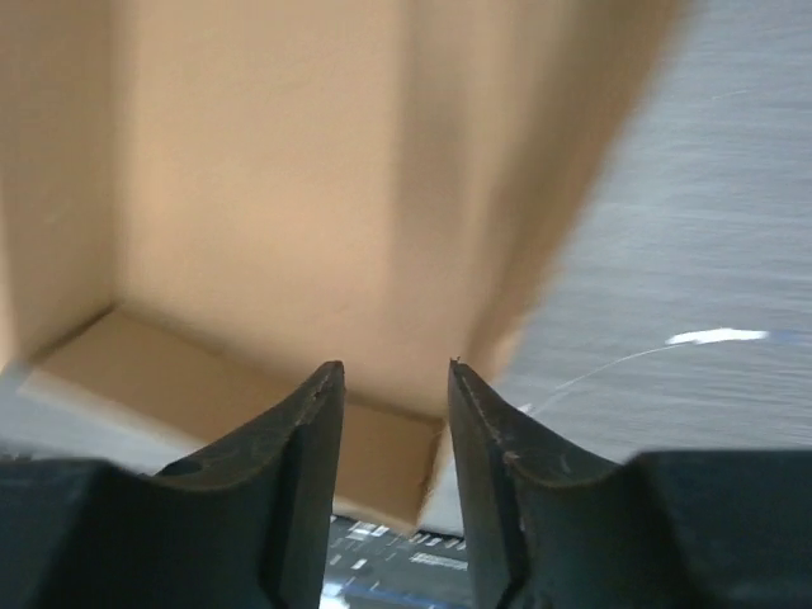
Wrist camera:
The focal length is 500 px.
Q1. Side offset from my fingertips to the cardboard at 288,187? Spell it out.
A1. left five centimetres

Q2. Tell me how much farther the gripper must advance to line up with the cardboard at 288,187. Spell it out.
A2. ten centimetres

